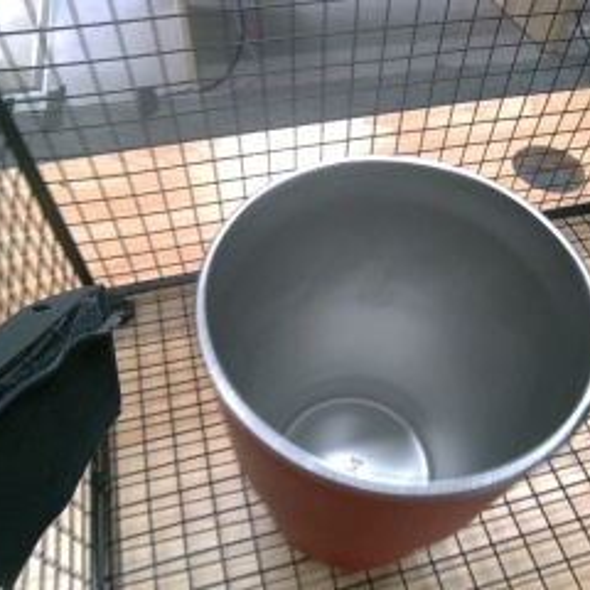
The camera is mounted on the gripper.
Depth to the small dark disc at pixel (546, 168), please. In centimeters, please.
36.7 centimeters

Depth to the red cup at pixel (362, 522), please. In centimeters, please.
10.4 centimeters

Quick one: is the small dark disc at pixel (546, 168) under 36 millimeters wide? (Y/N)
N

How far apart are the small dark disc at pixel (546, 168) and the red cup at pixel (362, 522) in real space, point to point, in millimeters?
329 millimeters

